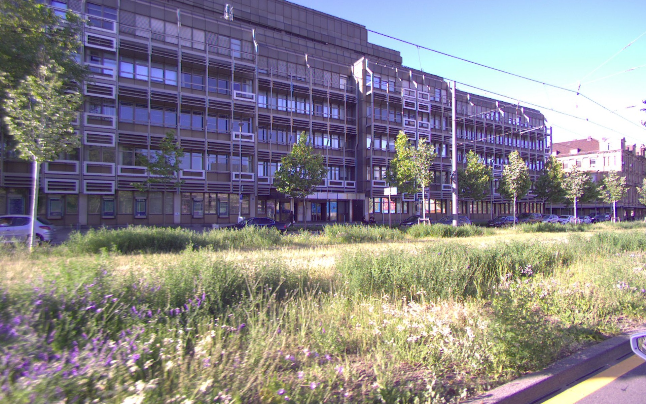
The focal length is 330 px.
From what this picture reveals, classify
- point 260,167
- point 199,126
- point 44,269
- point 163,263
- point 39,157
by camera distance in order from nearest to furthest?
point 44,269, point 163,263, point 39,157, point 199,126, point 260,167

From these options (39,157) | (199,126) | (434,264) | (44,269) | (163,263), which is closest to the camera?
(434,264)

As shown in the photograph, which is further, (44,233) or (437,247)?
(44,233)

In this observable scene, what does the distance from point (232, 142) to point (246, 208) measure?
6.82 metres

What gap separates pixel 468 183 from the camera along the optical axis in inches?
1666

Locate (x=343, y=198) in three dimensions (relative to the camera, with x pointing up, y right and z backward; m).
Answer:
(0.83, 2.41, -44.87)

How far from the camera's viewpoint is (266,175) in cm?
3829

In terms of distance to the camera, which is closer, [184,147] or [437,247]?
[437,247]

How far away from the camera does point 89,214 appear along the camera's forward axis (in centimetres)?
2905

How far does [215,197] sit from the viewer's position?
3421 cm

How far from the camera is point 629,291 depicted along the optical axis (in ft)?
17.5

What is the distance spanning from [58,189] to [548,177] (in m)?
61.8

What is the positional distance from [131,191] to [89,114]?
7.30 m

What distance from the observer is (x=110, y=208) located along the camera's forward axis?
98.0 feet

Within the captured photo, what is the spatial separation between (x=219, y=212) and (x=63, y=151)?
23396mm

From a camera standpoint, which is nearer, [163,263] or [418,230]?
[163,263]

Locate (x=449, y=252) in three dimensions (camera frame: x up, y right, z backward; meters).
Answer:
(-0.91, 2.43, -6.47)

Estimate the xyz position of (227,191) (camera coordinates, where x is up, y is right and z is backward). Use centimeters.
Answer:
(135, -1033, -3483)

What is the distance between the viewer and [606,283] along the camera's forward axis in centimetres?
541

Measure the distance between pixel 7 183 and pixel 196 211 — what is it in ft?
46.3

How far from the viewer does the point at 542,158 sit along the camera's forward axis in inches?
2549

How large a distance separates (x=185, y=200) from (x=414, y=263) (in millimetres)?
39545

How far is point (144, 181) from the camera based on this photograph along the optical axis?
2598 cm
